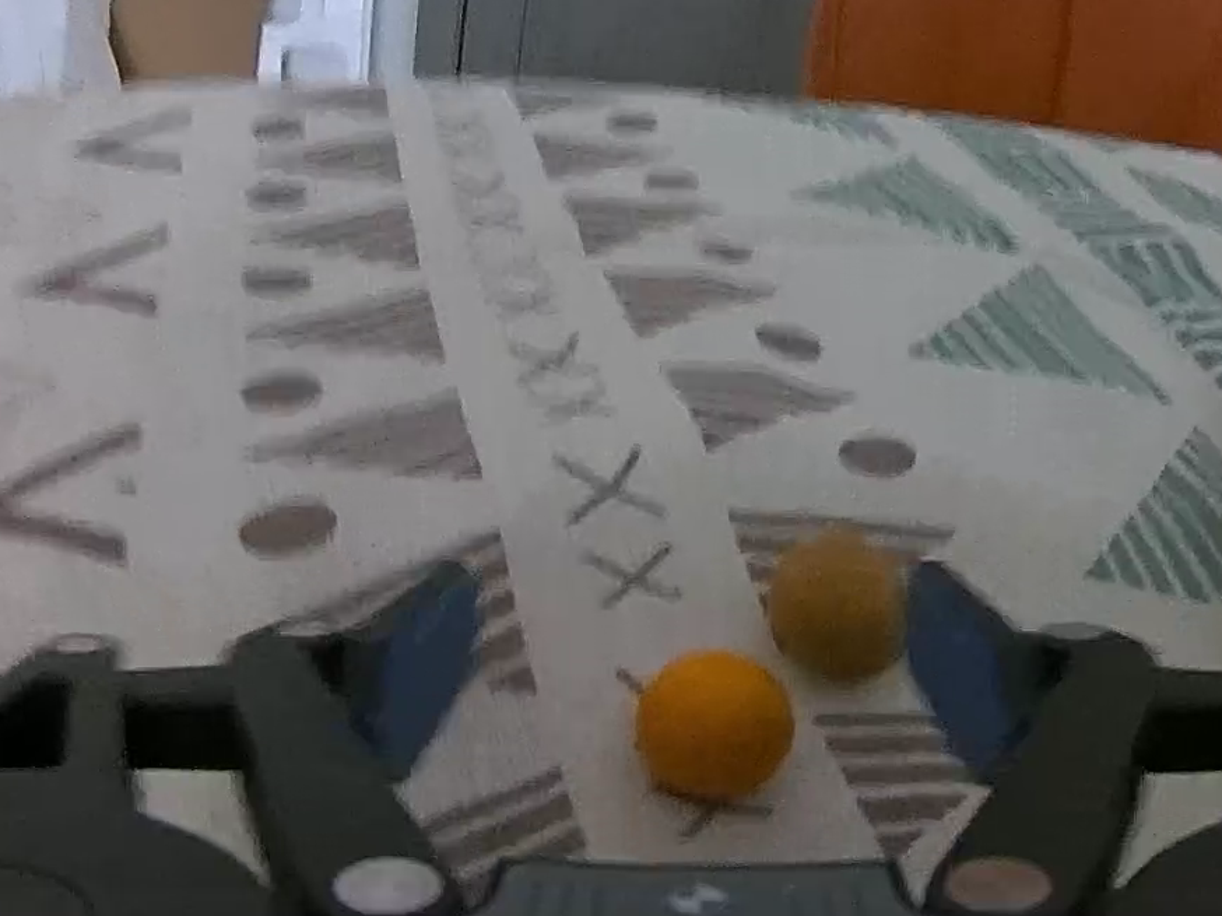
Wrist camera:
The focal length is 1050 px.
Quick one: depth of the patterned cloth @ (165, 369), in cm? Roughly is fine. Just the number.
21
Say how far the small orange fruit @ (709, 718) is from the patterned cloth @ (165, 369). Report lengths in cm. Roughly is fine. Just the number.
15
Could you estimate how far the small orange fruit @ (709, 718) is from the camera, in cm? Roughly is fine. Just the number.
15
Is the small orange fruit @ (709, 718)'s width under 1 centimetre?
nope
